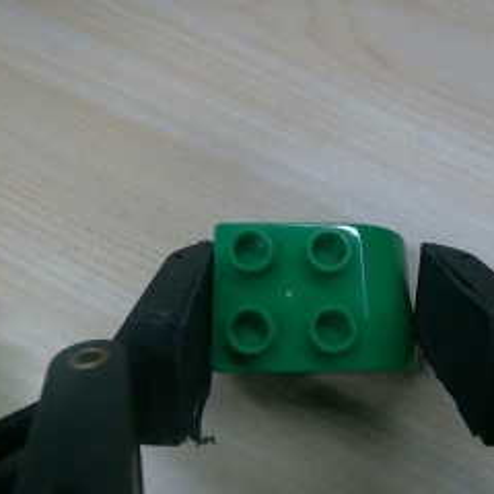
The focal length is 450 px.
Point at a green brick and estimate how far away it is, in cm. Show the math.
Position in the image: (311, 299)
Edges: (215, 298), (408, 298)
Size in the image = 408 - 215 = 193 px
Actual size ≈ 3.9 cm
Depth = focal length · actual size / size in the image = 450 · 3.9 / 193 = 9.1 cm
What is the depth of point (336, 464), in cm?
10.4
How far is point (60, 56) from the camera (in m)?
0.14
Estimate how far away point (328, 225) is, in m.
0.09
